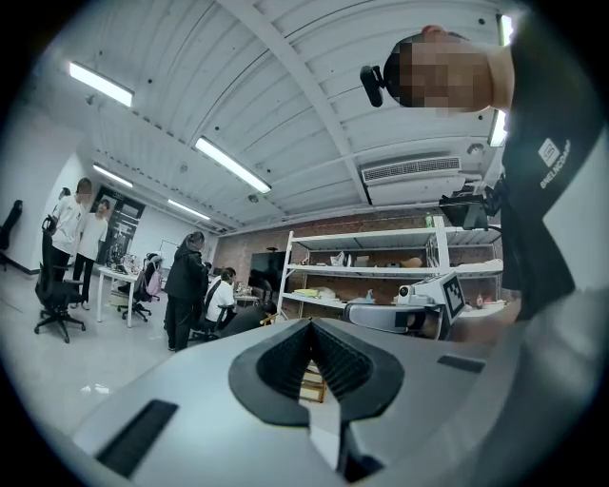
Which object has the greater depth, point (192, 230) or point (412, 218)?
Point (192, 230).

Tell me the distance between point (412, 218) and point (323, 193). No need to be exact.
1.6 meters.

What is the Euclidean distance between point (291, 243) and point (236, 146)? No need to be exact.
1.7 meters.

